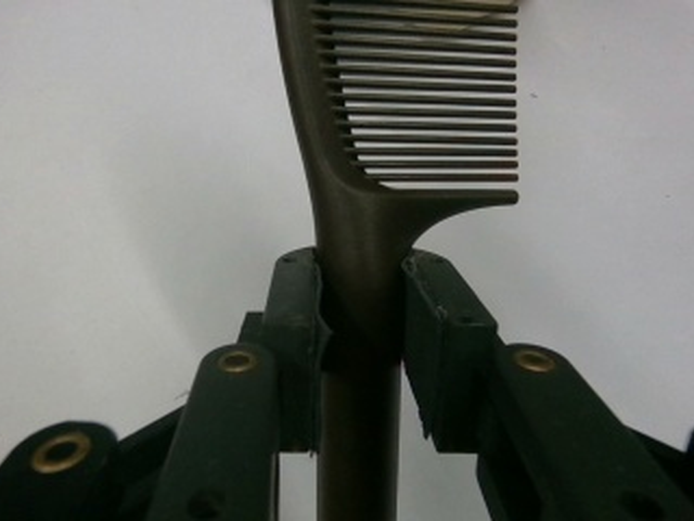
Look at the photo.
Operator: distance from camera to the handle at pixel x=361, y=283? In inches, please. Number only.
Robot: 3.6
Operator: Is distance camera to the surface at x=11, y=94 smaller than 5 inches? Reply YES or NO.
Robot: NO
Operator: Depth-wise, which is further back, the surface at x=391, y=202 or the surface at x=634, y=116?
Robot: surface at x=634, y=116
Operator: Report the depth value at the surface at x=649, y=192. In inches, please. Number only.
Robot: 8.4
